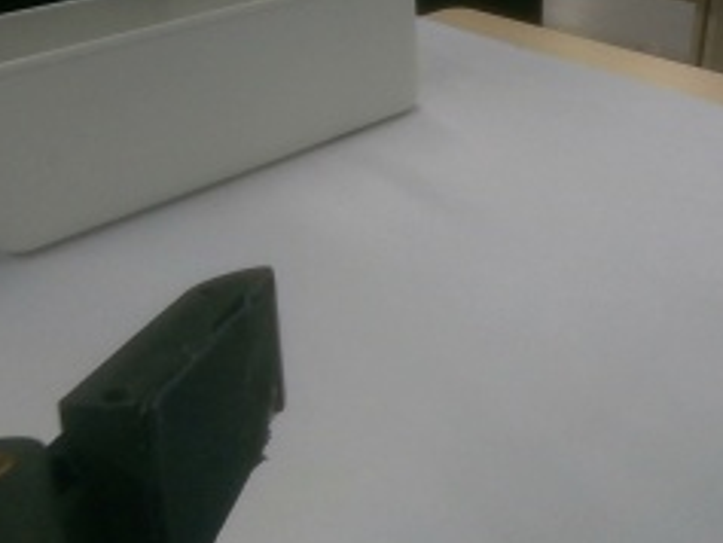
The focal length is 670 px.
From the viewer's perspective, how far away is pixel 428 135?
1.379 feet

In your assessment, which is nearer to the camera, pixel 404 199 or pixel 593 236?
pixel 593 236

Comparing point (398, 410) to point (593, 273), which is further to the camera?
point (593, 273)

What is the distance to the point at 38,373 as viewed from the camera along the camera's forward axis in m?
0.298

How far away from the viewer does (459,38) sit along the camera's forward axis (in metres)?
0.562

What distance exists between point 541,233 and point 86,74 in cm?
23.2

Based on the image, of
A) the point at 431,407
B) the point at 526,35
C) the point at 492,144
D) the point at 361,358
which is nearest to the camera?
the point at 431,407

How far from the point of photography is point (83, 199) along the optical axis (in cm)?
36.8

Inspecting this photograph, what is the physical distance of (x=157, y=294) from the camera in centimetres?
33.0

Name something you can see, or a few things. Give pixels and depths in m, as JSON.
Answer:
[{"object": "bin", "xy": [132, 77], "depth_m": 0.350}]

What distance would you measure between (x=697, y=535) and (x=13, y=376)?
0.268 meters

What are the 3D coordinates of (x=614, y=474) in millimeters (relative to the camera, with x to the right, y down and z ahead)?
(83, 67, 208)

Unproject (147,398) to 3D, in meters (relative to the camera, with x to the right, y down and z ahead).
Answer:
(-0.020, 0.012, 0.067)

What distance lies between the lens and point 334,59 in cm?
39.9

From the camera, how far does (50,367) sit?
0.299 metres

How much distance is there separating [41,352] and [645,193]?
295mm

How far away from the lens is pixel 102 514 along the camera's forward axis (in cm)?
7.0
